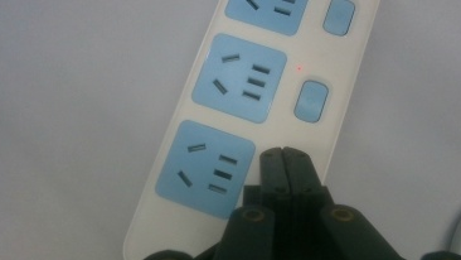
Find the true width of the blue switch at (x=314, y=91).
~0.4 inches

Guess how far the blue switch at (x=314, y=91) is from the lens.
~4.7 inches

How long is the blue switch at (x=314, y=91) in actual size?
~0.7 inches

